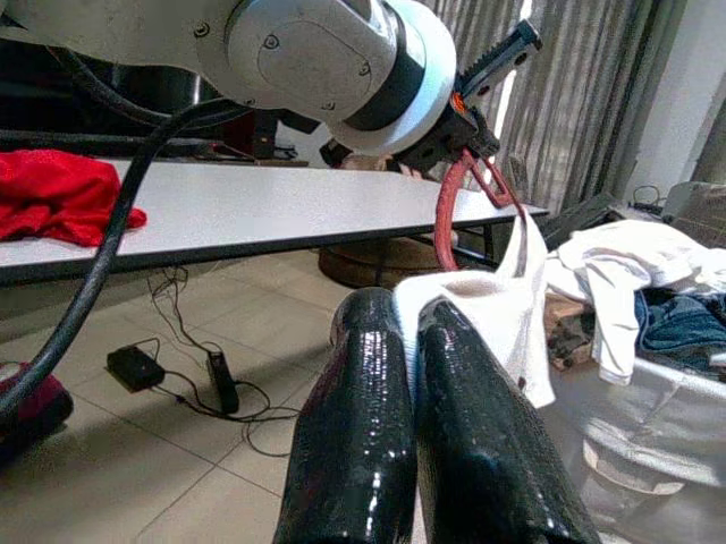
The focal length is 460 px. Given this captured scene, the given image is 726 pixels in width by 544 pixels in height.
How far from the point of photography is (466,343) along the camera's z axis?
2.83 inches

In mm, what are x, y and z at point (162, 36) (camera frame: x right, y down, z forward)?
(-69, -79, 156)

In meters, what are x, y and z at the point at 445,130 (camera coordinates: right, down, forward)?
(0.043, -0.070, 0.235)

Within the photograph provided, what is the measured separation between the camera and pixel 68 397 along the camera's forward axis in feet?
3.599

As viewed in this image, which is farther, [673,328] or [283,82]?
[673,328]

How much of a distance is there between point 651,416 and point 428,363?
537 mm

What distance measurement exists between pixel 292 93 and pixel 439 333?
142 millimetres

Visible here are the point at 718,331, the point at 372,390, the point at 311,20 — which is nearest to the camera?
the point at 372,390

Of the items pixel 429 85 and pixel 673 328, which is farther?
pixel 673 328

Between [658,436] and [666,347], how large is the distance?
10.2 centimetres

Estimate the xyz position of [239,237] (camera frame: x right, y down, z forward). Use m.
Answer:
(-0.174, -0.041, 0.643)

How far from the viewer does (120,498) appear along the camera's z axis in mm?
951

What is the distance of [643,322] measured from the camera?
494 millimetres

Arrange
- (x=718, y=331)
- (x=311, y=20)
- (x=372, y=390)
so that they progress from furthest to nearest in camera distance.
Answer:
1. (x=718, y=331)
2. (x=311, y=20)
3. (x=372, y=390)

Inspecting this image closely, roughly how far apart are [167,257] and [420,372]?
1.807 ft

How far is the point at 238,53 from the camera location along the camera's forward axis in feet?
0.539

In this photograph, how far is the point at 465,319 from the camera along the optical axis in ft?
0.265

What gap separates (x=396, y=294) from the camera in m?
0.087

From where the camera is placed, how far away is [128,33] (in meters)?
0.153

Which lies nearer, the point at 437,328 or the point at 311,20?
the point at 437,328

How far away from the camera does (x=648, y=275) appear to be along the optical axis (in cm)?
53.3

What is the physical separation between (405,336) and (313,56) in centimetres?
13.2
